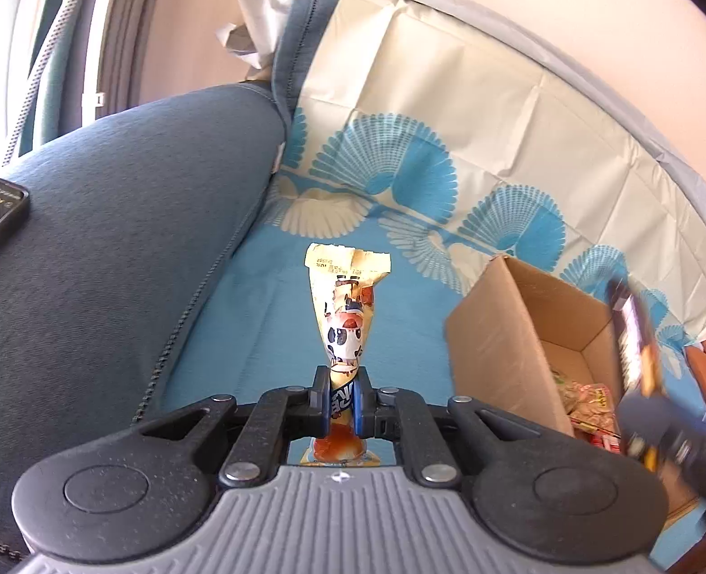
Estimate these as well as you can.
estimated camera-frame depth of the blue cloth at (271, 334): 0.335 metres.
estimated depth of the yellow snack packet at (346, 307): 0.145 metres.
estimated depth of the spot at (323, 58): 0.465 metres.
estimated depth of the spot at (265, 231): 0.464 metres.
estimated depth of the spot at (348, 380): 0.133 metres.
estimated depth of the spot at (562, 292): 0.397 metres.
